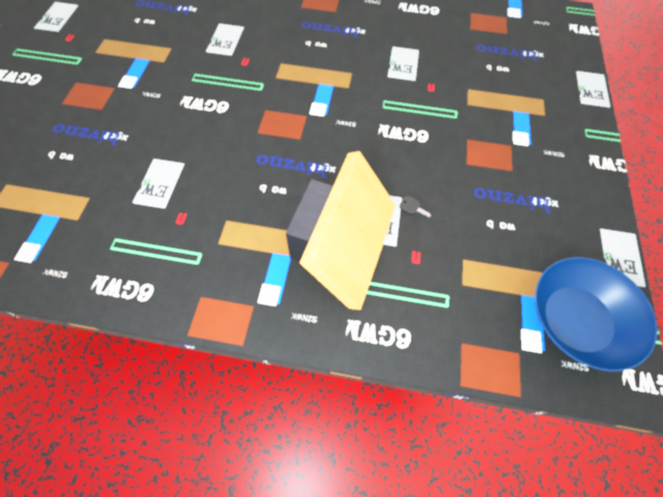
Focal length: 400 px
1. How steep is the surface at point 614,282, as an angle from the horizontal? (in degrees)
53
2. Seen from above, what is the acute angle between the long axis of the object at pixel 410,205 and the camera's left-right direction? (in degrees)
34
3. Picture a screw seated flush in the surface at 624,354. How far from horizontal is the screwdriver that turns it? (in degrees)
42
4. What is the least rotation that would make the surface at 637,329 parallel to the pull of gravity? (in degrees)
40
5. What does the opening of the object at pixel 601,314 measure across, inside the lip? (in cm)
13.8
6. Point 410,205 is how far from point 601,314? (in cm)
28.2
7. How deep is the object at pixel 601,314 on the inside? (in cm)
3.2
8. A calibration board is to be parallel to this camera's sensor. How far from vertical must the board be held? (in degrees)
63
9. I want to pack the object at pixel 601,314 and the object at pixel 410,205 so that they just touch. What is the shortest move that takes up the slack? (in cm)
16.3
